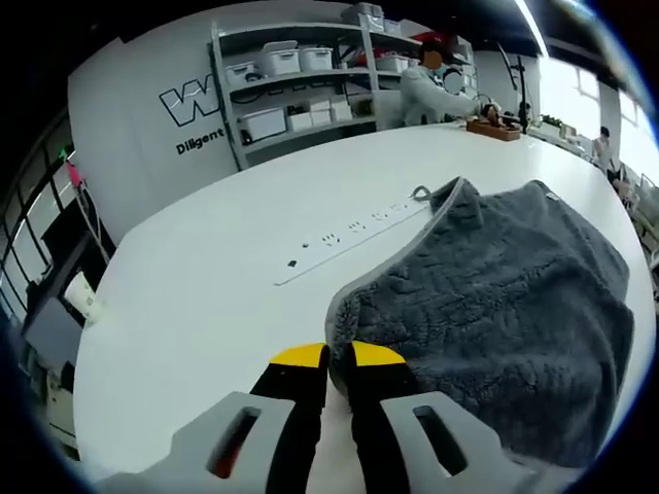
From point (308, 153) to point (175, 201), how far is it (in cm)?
194.8

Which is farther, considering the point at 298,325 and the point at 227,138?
the point at 227,138

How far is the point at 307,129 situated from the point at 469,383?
7.204ft

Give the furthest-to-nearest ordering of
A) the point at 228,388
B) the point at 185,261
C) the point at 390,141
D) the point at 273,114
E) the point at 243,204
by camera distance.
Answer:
1. the point at 273,114
2. the point at 390,141
3. the point at 243,204
4. the point at 185,261
5. the point at 228,388

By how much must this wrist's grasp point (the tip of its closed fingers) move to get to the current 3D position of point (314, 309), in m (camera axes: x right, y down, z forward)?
(-0.015, 0.009, 0.076)

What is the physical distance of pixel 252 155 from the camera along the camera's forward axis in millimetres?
2078

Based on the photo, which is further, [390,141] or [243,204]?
[390,141]

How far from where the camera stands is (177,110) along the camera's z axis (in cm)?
143.0

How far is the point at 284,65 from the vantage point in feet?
4.296

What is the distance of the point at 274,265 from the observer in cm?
26.1

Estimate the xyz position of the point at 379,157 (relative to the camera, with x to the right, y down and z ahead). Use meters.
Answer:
(0.125, -0.243, 0.552)

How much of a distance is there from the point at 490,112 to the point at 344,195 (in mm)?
1073

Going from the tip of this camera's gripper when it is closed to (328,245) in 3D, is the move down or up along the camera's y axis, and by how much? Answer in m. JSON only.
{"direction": "up", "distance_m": 0.052}

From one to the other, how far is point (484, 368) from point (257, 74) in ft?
6.976

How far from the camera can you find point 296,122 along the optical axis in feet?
6.297

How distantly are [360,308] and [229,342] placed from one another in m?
0.140

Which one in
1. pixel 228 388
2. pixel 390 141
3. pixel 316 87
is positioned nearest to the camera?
pixel 228 388

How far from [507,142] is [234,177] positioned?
3.945ft

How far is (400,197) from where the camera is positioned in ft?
1.153

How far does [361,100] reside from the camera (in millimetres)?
2409

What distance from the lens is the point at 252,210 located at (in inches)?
15.91

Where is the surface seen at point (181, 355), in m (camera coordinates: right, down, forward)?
(-0.160, 0.114, 0.166)

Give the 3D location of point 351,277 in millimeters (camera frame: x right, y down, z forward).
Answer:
(19, 32, 225)

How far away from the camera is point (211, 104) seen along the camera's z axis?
1.614 m

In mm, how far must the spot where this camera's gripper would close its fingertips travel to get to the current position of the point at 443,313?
75

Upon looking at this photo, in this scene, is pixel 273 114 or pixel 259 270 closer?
pixel 259 270

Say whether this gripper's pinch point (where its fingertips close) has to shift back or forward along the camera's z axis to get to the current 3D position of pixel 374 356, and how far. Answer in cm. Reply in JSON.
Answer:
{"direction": "back", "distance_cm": 4.0}
